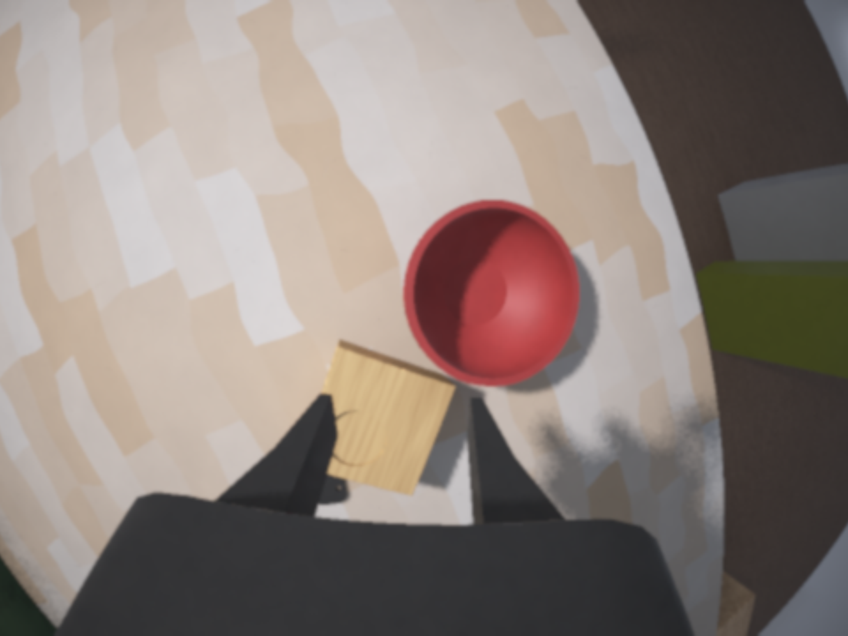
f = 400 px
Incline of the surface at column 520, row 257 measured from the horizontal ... 43 degrees
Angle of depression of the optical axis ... 78 degrees
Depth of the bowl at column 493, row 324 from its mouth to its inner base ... 42 mm
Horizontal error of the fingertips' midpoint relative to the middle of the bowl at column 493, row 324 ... 75 mm
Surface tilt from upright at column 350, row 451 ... 89 degrees
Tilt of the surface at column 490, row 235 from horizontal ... 45 degrees
